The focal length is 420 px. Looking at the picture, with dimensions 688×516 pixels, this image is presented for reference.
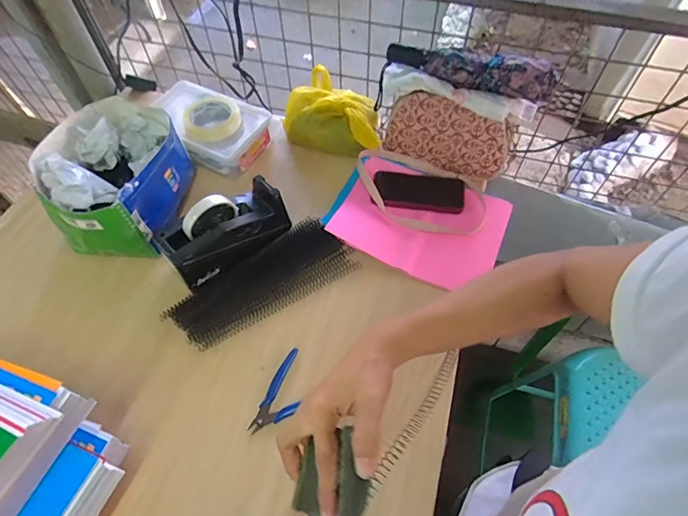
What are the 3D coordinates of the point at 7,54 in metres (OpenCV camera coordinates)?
(-0.814, -0.493, 1.026)

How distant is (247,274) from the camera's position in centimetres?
72.9

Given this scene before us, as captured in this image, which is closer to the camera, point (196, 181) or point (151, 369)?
point (151, 369)

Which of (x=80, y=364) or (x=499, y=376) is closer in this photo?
(x=80, y=364)

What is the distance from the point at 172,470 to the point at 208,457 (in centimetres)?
4.7

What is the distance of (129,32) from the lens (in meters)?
0.937

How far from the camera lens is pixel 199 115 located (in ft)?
2.894

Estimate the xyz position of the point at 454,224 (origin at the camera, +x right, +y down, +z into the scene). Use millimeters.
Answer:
(196, -58, 750)

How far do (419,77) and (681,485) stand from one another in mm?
644

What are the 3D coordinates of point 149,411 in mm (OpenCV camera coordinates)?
(-267, 211, 582)

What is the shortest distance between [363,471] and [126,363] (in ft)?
1.486

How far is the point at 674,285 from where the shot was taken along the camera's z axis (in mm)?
237

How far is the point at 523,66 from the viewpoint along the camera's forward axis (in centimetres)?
67.6

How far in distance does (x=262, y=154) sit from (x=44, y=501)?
2.131ft

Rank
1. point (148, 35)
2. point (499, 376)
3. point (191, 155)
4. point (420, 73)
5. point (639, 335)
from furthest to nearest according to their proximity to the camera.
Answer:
point (499, 376), point (148, 35), point (191, 155), point (420, 73), point (639, 335)

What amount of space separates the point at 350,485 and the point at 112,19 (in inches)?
40.55

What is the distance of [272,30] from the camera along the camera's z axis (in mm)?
814

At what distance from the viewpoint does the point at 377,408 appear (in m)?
0.329

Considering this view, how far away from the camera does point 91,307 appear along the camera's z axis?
67.0 cm

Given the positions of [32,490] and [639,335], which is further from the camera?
[32,490]

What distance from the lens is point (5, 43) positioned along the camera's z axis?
3.263 feet

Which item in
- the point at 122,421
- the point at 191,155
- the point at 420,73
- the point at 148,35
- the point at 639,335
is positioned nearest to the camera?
the point at 639,335

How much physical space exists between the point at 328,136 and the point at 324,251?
0.797 ft
